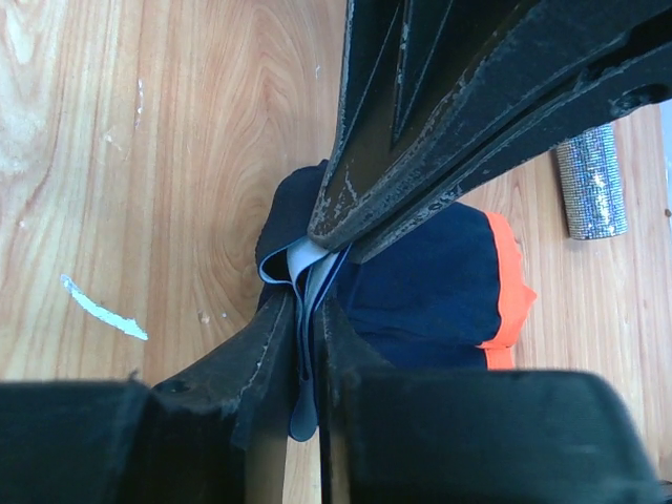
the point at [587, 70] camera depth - 8.3 centimeters.
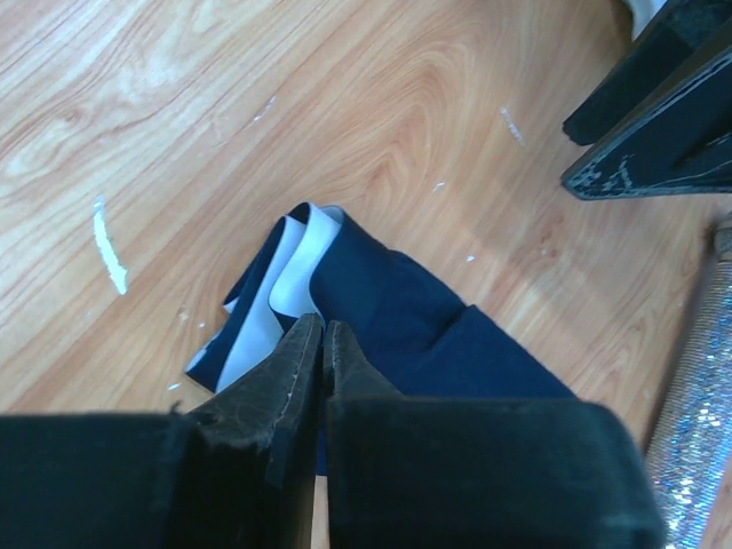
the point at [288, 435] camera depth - 7.4 centimeters.
